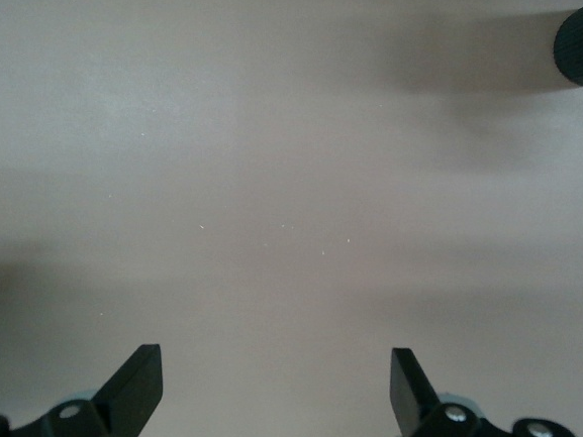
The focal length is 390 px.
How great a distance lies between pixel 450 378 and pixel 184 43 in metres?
0.588

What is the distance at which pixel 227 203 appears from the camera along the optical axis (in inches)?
20.92

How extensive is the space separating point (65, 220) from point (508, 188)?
605 mm

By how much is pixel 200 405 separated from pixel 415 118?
1.670 feet

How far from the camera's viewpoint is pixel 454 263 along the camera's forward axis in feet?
1.735

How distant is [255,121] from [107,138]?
19.9 centimetres

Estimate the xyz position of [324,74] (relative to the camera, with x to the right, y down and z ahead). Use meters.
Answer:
(0.043, -0.186, 0.500)

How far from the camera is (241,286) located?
1.800 feet

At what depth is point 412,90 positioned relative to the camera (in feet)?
1.630

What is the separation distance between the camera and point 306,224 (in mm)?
530

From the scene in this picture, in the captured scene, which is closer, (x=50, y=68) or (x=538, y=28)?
(x=538, y=28)

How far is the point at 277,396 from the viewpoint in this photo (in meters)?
0.573

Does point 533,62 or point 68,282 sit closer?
point 533,62

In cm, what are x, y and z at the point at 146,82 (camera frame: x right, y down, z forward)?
(-18.9, -17.8, 51.2)

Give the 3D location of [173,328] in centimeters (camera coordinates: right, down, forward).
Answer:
(-16.8, 15.7, 56.4)

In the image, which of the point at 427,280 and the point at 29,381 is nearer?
the point at 427,280

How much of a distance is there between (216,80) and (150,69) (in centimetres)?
8.8

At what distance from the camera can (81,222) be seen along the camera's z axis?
546 mm

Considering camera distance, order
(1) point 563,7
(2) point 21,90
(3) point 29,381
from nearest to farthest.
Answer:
(1) point 563,7, (2) point 21,90, (3) point 29,381

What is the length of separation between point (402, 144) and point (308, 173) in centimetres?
12.9

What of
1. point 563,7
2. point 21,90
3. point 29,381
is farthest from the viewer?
point 29,381

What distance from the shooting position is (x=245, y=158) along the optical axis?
52.1 centimetres

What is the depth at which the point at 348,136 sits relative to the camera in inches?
20.08
